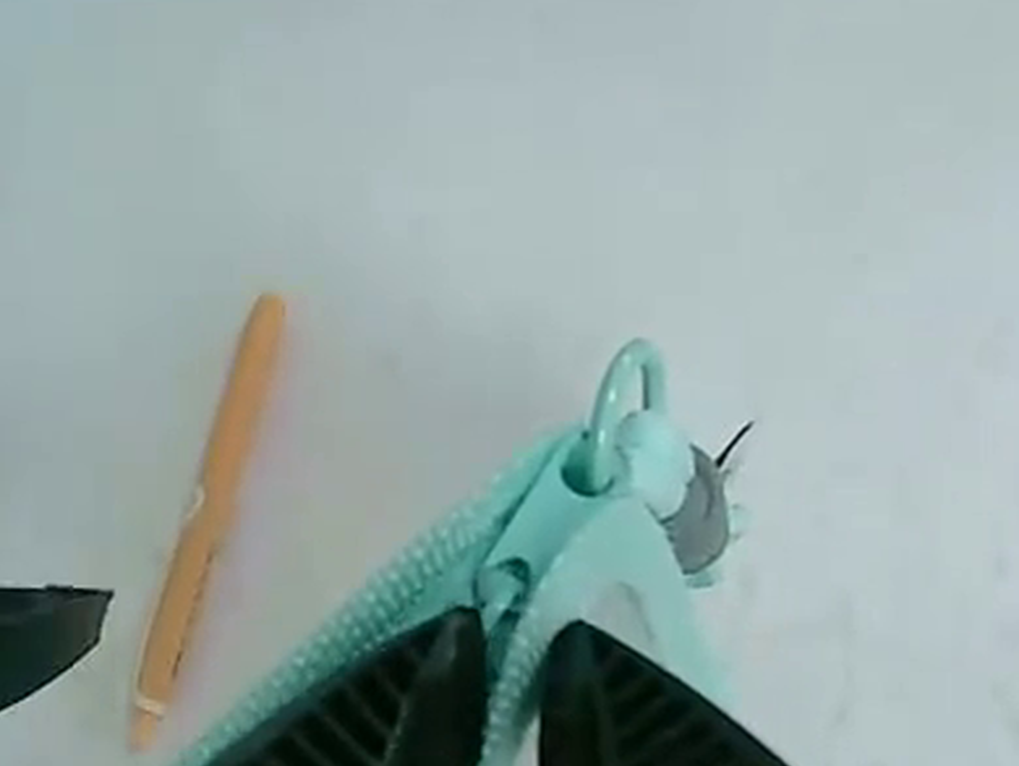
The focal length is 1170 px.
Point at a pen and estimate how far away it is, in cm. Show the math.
Pixel: (207, 521)
Opposite edges: (136, 745), (276, 299)
Size in pixels = sqrt((276 - 136)**2 + (745 - 299)**2) = 467 px
Physical size ~ 13.4 cm
Depth = focal length * physical size / size in pixels = 1170 * 13.4 / 467 = 33.6 cm
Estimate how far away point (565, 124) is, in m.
0.349
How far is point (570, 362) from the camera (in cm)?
33.4
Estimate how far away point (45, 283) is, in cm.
36.7
